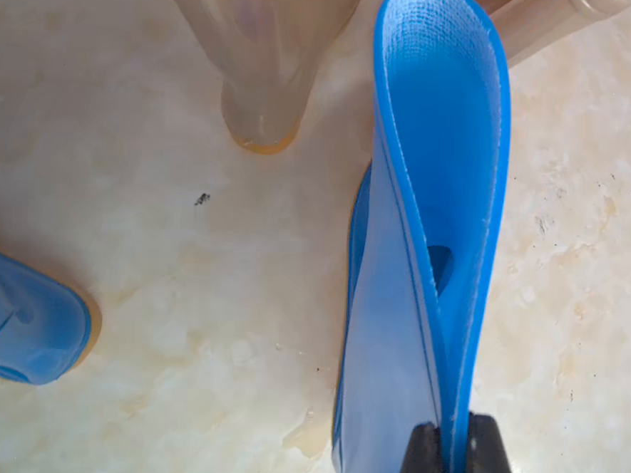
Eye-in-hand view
Q: ok so pixel (565, 101) and pixel (130, 462), which one is further away from the camera in this shot
A: I'd go with pixel (565, 101).
Q: Check: pixel (269, 278) nearer than 20 centimetres to camera?
A: no
Q: does pixel (137, 463) exceed 90 centimetres in distance from the camera
A: no
Q: distance from camera to pixel (614, 134)?
A: Close to 46.8 centimetres.
Q: I'd like to know the distance between pixel (607, 110) and pixel (285, 179).
A: Close to 36.4 centimetres.
